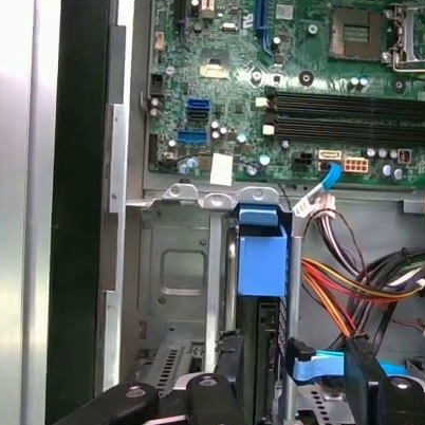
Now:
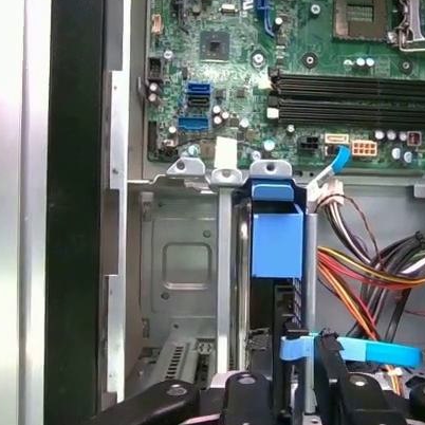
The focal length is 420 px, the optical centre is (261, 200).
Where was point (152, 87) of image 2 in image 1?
[154, 101]
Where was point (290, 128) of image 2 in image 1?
[285, 144]
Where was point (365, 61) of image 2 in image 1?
[359, 80]
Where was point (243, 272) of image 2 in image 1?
[231, 288]
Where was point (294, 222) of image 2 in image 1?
[278, 245]
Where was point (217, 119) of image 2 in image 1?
[215, 134]
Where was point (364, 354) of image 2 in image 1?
[342, 368]
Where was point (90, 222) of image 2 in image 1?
[90, 243]
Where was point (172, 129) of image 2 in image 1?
[172, 142]
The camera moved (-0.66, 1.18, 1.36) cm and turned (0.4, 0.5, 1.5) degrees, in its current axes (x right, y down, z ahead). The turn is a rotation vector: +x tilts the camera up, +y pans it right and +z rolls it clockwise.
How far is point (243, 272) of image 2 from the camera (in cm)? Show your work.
Same point in image 1: (231, 288)
Lens distortion: small
With the camera's turn undone = (231, 288) rotated by (-0.4, -0.5, -1.5) degrees = (230, 292)
Shift in y = 292 - 272 = 20 px
Pixels from centre = 292 - 200 = 92 px
Depth = (focal length * move down - pixels from centre * move ahead) / shift = (420 * 1.18 - 92 * 1.36) / 20 = (495.6 - 125.12) / 20 = 370.48 / 20 = 18.5 cm
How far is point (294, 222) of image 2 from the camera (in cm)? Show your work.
Same point in image 1: (278, 245)
Lens distortion: small
With the camera's turn undone = (278, 245) rotated by (-0.4, -0.5, -1.5) degrees = (276, 248)
Shift in y = 248 - 222 = 26 px
Pixels from centre = 248 - 200 = 48 px
Depth = (focal length * move down - pixels from centre * move ahead) / shift = (420 * 1.18 - 48 * 1.36) / 26 = (495.6 - 65.28) / 26 = 430.32 / 26 = 16.6 cm
